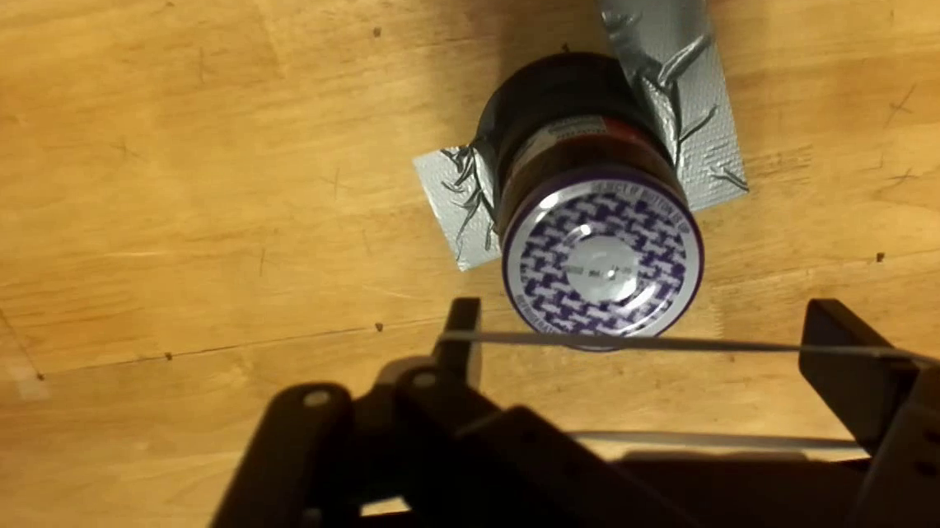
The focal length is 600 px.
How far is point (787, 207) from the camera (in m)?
0.33
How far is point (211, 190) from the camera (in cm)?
32.5
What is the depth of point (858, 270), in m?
0.34
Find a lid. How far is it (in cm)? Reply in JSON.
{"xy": [602, 254], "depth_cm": 18.8}
